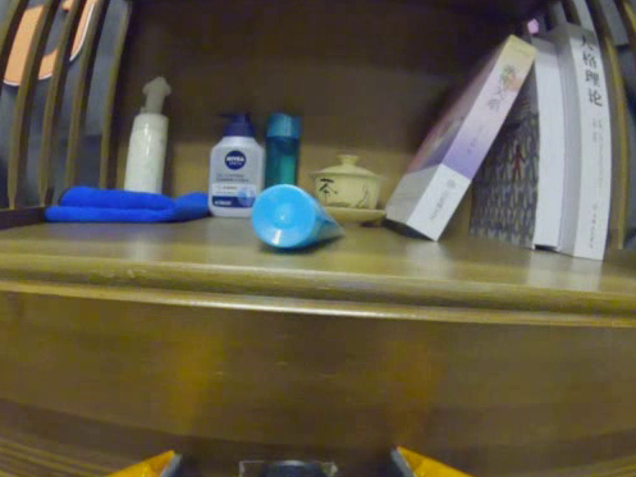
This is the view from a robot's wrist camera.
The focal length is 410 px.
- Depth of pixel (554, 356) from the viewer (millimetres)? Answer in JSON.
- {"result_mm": 123}
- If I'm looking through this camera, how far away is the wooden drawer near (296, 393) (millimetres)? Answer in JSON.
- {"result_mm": 122}
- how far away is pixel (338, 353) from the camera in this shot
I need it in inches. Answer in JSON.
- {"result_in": 4.7}
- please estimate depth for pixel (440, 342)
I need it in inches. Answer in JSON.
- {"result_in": 4.8}
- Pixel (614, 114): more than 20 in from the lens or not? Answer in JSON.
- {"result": false}
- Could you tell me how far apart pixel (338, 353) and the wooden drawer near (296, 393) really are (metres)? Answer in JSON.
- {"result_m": 0.021}
